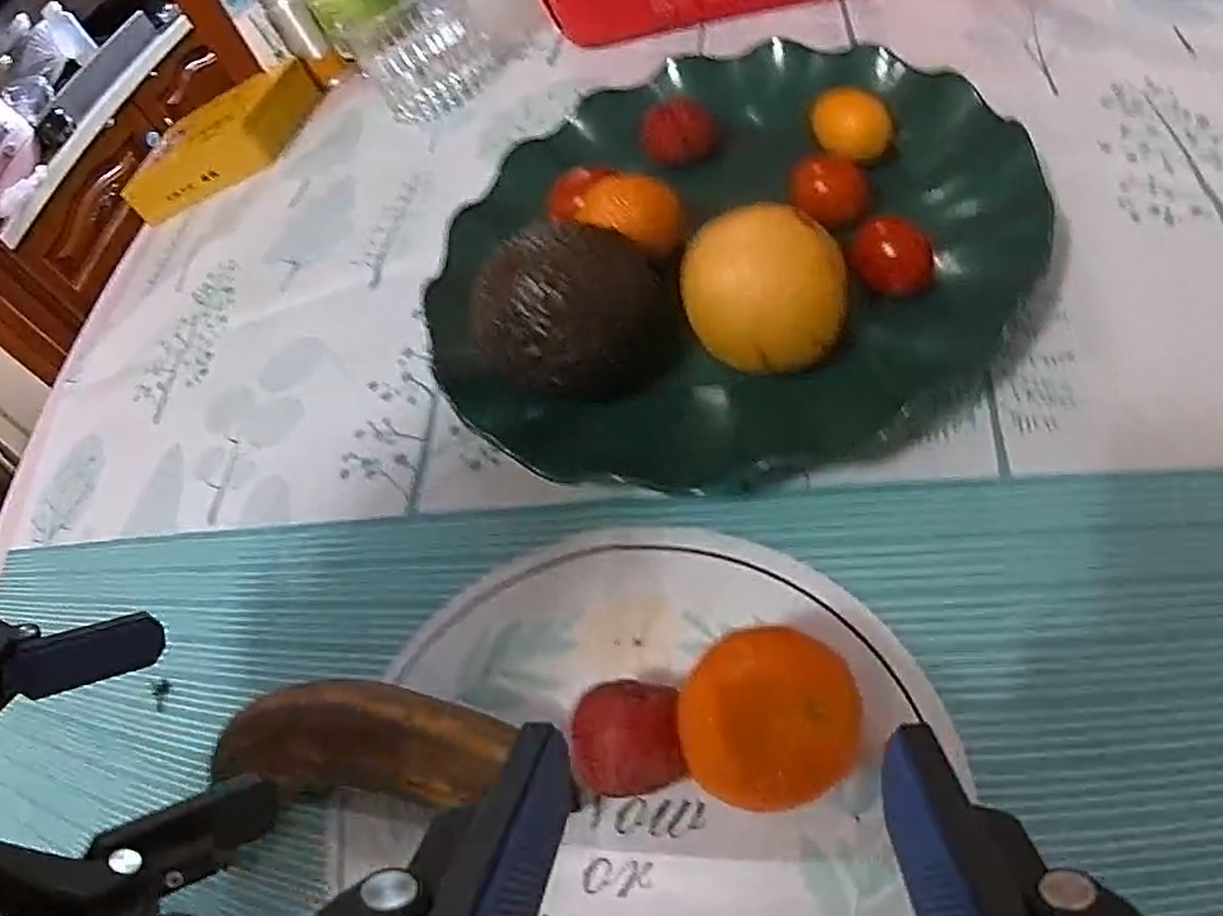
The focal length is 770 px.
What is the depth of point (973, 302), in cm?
23.0
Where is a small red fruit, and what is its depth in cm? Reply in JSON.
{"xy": [886, 250], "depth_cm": 23.9}
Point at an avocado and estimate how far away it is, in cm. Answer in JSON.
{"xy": [571, 312], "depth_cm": 22.6}
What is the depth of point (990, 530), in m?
0.217
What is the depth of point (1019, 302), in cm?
21.4
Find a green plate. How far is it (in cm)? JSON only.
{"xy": [963, 176], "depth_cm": 26.2}
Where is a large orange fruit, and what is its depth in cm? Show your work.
Location: (768, 705)
Edge pixels: (769, 626), (769, 810)
Size in pixels = 810 - 626 = 184 px
Physical size ≈ 4.4 cm
Distance from the camera = focal length * physical size / size in pixels = 770 * 4.4 / 184 = 18.4 cm
